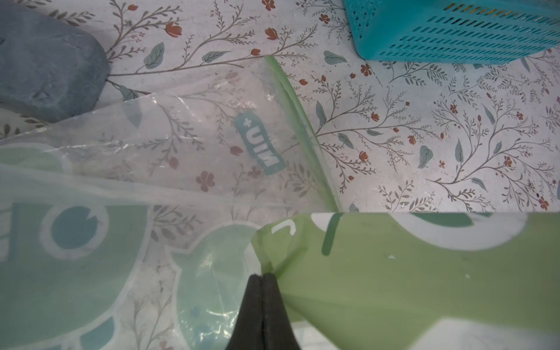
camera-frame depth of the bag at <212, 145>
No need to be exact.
18 cm

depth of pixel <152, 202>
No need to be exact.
16 cm

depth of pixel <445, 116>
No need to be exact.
25 cm

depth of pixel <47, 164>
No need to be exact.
15 cm

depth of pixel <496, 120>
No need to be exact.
27 cm

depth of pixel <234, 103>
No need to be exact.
19 cm

